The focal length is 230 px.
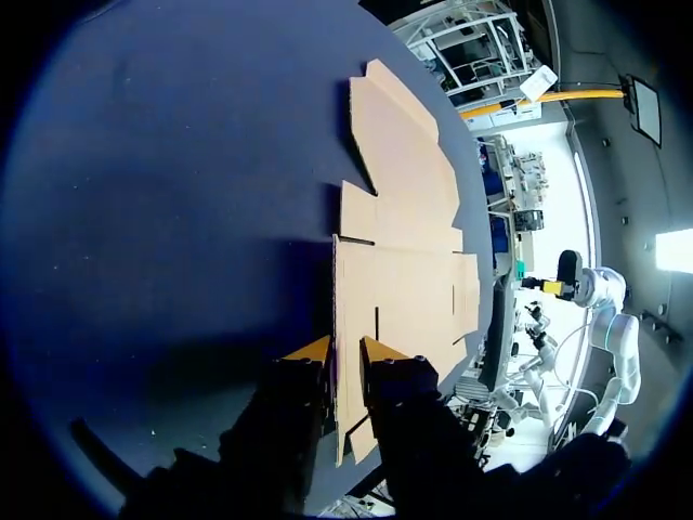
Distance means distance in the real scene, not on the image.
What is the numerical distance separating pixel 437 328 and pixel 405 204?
0.15m

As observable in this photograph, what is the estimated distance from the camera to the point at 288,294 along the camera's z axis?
4.62 inches

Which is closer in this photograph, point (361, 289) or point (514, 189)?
point (361, 289)

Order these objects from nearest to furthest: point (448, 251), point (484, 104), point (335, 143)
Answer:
point (335, 143) → point (448, 251) → point (484, 104)

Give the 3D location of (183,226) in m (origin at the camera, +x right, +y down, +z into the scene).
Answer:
(-0.071, -0.012, 0.080)

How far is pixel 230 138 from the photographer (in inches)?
3.76

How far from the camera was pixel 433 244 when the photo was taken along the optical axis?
0.23m

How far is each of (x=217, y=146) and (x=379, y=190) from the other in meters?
0.12

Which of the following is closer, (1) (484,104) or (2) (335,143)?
(2) (335,143)

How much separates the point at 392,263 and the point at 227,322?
0.404ft

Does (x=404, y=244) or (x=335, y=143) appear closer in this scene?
(x=335, y=143)

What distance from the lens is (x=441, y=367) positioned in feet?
0.82

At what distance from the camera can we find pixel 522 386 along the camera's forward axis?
4.275 feet

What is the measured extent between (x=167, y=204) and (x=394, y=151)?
19.2 cm

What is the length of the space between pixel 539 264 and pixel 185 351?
16.426 ft

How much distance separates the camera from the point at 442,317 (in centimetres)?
25.0

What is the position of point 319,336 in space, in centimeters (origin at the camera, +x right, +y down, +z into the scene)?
(-1.7, 4.9, 13.0)

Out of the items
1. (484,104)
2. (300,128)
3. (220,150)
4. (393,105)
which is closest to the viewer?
(220,150)

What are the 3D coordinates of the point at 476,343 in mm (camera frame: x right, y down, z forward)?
(305, 213, 451)

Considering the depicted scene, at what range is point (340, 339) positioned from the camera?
0.13 metres

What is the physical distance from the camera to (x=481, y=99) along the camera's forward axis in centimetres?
267.7

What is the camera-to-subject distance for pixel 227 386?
0.09 metres

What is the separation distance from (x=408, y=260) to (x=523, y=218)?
445.8cm
